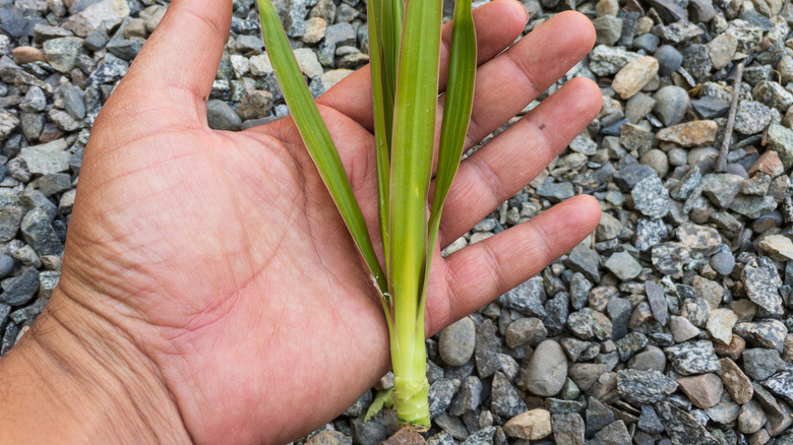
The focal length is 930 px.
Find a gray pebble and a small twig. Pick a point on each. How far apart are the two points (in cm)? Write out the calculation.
Gray pebble: at (458, 341), depth ~ 32.1 cm
Small twig: at (730, 120), depth ~ 35.7 cm
Difference in the image plane ~ 13.3 cm
Depth difference = 35.7 - 32.1 = 3.6 cm
Total distance = sqrt(difference in the image plane**2 + depth difference**2) = sqrt(13.3**2 + 3.6**2) = 13.8 cm
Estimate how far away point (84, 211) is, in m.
0.262
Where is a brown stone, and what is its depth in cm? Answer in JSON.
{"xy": [690, 133], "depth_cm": 35.6}
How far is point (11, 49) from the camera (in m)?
0.377
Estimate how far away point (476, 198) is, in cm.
30.2
